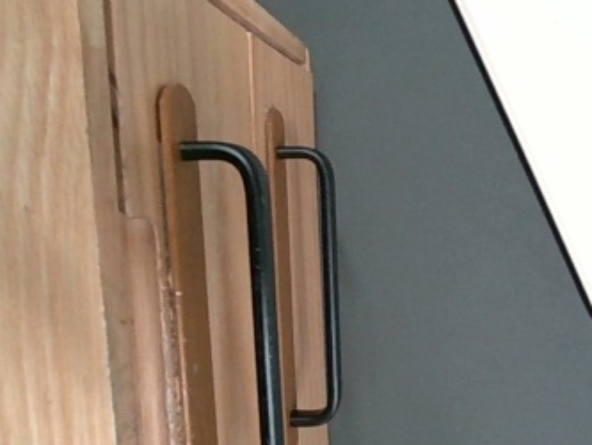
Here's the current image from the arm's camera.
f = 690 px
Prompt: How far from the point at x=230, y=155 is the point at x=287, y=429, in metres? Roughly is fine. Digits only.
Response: 0.21

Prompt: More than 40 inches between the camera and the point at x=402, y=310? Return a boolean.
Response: False

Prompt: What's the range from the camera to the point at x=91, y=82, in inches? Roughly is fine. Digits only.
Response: 8

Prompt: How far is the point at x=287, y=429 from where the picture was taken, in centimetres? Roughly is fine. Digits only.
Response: 40

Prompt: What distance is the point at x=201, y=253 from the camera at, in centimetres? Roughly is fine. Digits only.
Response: 28

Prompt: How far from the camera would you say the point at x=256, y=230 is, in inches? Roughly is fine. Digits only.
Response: 10

